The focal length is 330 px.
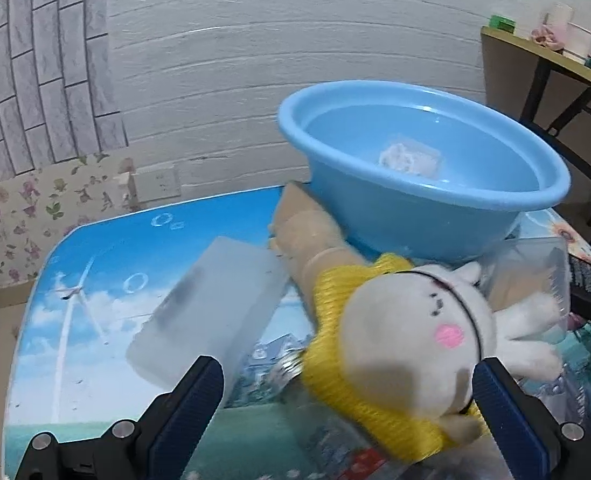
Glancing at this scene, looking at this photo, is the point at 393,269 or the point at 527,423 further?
the point at 393,269

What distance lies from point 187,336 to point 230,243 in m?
0.077

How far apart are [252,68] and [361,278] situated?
64.0 centimetres

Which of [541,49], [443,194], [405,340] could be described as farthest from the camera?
[541,49]

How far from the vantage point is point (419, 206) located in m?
0.190

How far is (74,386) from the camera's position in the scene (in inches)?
6.77

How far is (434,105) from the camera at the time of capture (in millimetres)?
336

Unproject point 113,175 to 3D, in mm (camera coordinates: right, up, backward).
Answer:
(-465, 169, -736)

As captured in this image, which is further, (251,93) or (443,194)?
(251,93)

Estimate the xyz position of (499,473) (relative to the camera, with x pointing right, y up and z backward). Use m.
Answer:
(0.108, -0.128, -0.121)

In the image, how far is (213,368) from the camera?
101 mm

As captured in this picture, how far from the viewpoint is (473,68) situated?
70.9 cm

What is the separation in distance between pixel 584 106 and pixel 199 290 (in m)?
0.970

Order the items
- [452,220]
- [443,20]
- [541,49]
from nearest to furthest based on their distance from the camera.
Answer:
[452,220] → [541,49] → [443,20]

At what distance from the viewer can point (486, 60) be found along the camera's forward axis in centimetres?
69.2

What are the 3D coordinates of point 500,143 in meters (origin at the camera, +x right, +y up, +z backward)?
(0.212, 0.108, -0.292)

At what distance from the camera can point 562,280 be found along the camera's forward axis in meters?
0.168

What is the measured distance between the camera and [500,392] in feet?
0.239

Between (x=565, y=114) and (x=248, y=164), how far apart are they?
84.7cm

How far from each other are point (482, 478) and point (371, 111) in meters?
0.350

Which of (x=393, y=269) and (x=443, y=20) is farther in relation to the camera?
(x=443, y=20)

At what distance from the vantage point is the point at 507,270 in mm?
212

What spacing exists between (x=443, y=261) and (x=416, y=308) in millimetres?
117
